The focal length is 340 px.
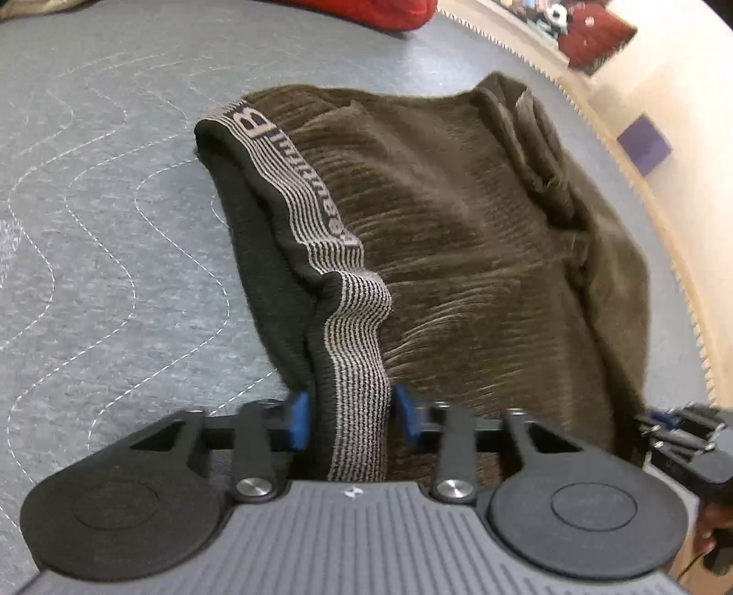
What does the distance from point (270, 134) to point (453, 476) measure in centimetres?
22.2

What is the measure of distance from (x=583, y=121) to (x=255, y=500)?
54.09 inches

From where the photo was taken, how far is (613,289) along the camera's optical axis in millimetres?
321

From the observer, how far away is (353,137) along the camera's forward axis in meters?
0.238

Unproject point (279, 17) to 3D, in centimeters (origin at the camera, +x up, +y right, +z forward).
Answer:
(43.3, -11.3, 36.6)

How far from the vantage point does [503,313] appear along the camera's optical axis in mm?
219

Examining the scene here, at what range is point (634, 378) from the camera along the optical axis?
0.905 ft

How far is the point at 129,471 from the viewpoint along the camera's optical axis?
5.7 cm

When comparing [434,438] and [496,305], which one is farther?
[496,305]

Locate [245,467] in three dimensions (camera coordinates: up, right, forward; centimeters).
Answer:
(-3.6, -2.5, 6.9)

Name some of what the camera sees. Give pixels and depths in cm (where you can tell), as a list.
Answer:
- grey quilted bed (92, 228): 15.7 cm
- red folded blanket (366, 9)
- wooden bed rail (686, 272)

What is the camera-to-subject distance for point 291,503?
0.058 meters

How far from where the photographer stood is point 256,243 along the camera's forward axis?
190 millimetres

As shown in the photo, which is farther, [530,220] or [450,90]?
[450,90]

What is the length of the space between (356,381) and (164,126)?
0.234 metres

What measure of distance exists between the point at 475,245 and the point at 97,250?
0.249m

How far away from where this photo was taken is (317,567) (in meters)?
0.042
